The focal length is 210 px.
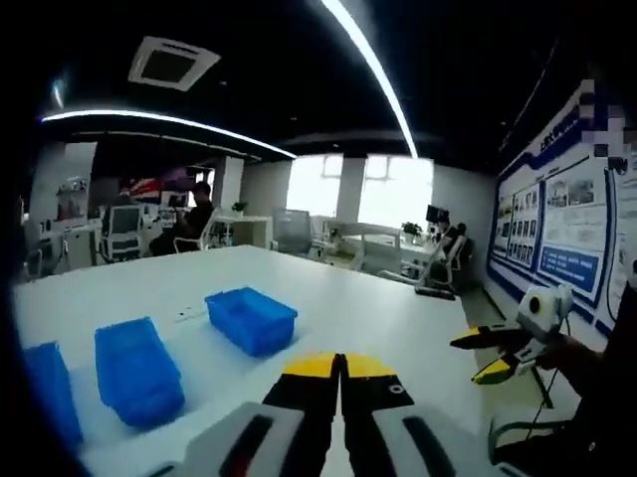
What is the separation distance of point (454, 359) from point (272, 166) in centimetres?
637.9

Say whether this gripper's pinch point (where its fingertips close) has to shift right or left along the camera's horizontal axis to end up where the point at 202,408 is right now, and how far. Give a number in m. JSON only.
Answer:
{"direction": "left", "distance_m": 0.163}

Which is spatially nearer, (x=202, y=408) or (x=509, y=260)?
(x=202, y=408)

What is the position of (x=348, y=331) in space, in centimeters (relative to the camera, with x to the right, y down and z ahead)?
(3.4, 16.1, 44.0)

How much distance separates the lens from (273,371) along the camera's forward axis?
28.3 cm

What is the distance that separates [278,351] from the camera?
1.099 ft

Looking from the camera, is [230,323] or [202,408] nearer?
[202,408]

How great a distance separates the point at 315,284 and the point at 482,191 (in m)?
4.716

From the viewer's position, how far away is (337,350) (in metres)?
0.367

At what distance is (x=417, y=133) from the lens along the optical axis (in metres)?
3.125

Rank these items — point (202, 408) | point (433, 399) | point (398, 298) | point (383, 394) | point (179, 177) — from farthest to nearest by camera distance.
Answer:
point (179, 177) > point (398, 298) > point (433, 399) > point (202, 408) > point (383, 394)

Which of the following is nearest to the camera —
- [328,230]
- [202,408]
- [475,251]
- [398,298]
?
[202,408]

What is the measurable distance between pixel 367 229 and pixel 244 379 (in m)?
4.661

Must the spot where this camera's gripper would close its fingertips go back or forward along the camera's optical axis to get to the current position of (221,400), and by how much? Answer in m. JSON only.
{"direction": "forward", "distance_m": 0.074}

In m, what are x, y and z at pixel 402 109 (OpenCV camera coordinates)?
(0.928, -1.996, 2.178)

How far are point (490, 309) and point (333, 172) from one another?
14.996ft

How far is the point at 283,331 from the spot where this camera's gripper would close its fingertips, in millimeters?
257

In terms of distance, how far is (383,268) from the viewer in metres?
2.066

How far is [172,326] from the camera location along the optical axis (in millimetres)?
315

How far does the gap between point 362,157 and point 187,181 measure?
3.887m

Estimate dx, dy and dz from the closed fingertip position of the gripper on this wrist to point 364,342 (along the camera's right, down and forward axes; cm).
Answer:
(6.7, 12.2, 27.8)

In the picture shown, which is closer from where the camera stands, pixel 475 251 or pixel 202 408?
pixel 202 408

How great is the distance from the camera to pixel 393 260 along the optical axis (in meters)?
1.985

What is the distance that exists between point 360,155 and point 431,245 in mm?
3063

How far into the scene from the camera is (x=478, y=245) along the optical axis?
3.794m

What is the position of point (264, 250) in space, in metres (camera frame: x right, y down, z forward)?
(-0.379, -0.040, 1.105)

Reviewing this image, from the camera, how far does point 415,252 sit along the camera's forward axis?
6.875 ft
